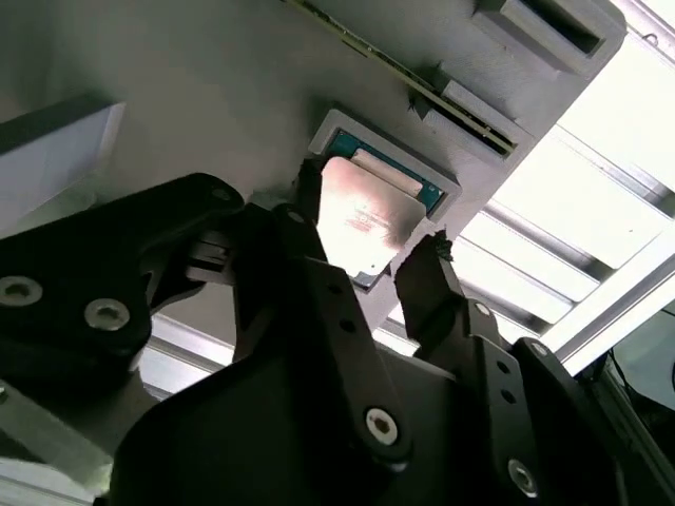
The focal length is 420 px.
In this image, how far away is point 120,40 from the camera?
0.476ft

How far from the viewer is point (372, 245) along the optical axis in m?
0.168

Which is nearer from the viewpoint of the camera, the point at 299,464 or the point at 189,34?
the point at 299,464

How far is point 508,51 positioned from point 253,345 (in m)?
0.127

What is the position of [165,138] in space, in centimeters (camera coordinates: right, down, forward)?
(-6.7, -4.4, 16.3)

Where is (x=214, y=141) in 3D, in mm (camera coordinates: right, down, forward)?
(-47, -43, 163)

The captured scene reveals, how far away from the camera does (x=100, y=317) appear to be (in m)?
0.064

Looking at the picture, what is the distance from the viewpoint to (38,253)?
0.069 m

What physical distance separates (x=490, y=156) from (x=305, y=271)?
0.275 feet

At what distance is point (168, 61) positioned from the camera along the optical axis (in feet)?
0.486

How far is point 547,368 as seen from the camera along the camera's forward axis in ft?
0.338

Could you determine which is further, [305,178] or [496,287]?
[496,287]

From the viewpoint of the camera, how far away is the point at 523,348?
0.361 feet

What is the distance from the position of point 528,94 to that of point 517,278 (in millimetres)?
89

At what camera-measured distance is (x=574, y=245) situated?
0.189m

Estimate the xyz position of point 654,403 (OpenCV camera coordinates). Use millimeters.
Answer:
(1063, 508, 1378)

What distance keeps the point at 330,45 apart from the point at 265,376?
117 mm

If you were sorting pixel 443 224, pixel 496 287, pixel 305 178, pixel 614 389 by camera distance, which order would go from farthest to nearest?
pixel 614 389, pixel 496 287, pixel 443 224, pixel 305 178

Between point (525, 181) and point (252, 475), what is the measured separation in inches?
6.28

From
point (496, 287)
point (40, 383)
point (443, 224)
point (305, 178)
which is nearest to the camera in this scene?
point (40, 383)

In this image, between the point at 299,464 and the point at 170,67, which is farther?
the point at 170,67

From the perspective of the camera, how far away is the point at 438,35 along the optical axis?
0.140m
